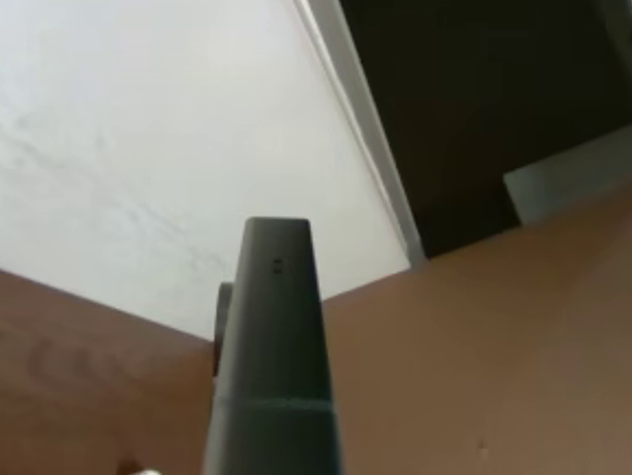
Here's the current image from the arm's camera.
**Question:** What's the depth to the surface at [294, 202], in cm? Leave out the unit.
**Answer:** 75

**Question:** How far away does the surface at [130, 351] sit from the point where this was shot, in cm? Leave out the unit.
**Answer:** 88

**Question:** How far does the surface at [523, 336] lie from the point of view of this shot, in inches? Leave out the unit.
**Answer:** 43

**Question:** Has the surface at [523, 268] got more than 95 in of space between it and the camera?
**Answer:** no

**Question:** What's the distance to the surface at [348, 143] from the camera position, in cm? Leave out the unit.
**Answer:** 67

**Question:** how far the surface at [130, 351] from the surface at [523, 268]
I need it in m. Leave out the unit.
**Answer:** 0.61

